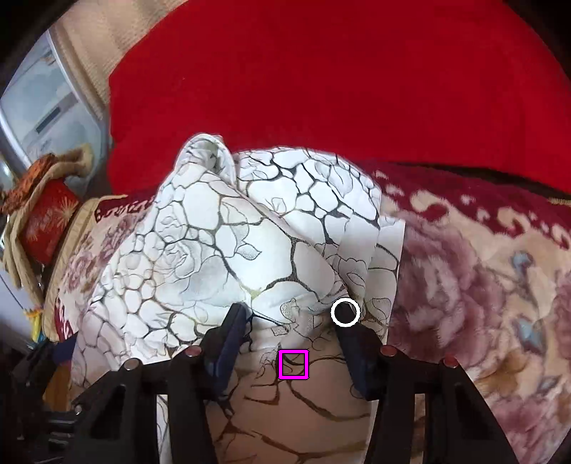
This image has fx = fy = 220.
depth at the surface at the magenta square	10.1 cm.
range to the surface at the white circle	10.8 cm.
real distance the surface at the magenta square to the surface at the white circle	3.8 cm.
